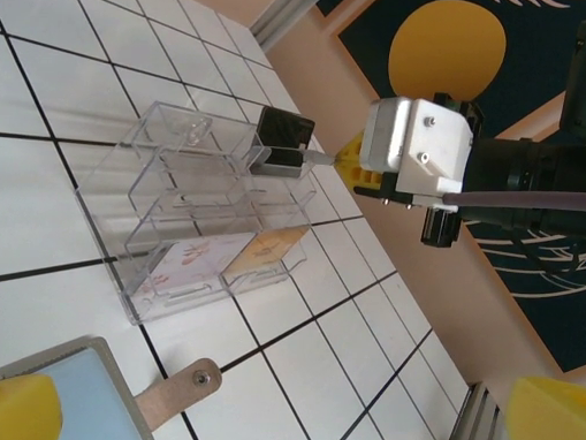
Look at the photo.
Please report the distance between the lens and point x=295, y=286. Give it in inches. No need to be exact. 18 in.
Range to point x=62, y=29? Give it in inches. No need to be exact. 16 in.
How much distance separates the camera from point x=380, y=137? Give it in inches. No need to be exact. 10 in.
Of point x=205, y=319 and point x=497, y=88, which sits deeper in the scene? Point x=497, y=88.
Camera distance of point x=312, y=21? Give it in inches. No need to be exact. 33 in.
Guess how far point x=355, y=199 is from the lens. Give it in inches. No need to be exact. 30 in.
